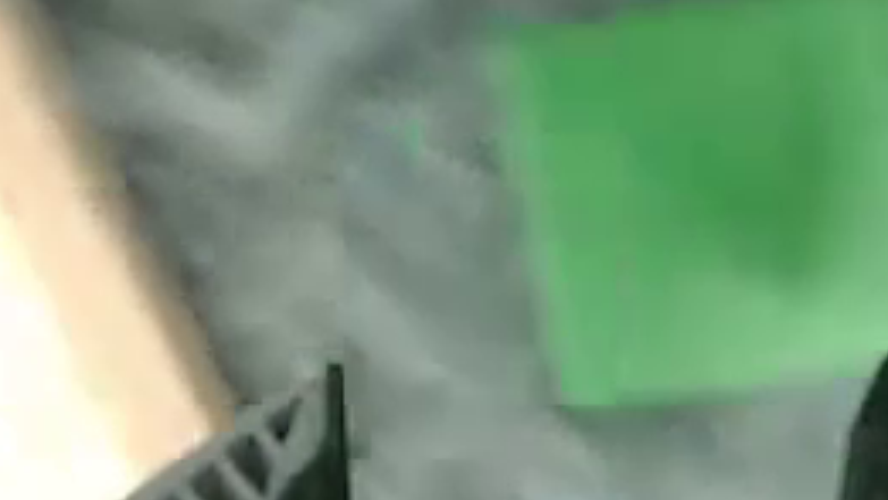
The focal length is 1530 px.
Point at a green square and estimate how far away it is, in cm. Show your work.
Pixel: (716, 147)
Endpoints: (687, 2), (745, 389)
Apparent span = √((745 - 687)² + (389 - 2)²) = 391 px
Actual span ≈ 3.7 cm
Depth = focal length · actual span / apparent span = 1530 · 3.7 / 391 = 14.5 cm
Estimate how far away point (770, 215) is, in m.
0.139
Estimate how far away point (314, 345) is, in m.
0.152
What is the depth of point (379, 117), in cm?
14.6
